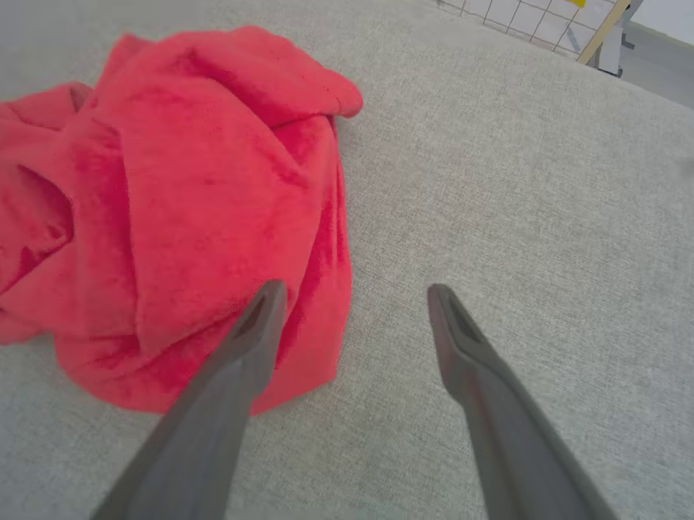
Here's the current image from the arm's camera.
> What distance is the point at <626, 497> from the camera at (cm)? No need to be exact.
15
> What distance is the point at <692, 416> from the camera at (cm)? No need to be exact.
16
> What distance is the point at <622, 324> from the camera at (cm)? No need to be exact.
18
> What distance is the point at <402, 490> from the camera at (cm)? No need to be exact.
15
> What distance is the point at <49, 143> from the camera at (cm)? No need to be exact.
12
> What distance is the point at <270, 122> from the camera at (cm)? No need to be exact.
15
